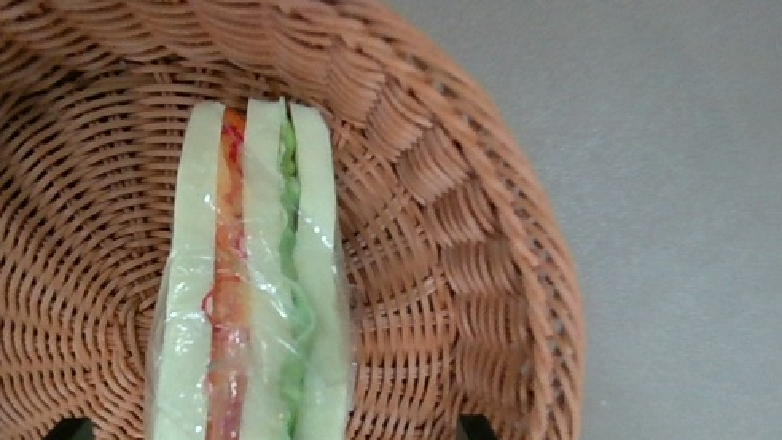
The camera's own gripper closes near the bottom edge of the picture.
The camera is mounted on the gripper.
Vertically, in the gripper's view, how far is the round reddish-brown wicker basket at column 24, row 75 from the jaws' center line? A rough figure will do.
up: 4 in
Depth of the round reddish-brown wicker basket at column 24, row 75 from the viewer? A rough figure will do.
approximately 9 in
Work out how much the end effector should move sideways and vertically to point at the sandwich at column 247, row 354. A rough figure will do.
left: 1 in and up: 1 in
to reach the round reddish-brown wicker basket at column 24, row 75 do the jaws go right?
no
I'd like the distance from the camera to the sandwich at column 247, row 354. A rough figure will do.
approximately 6 in
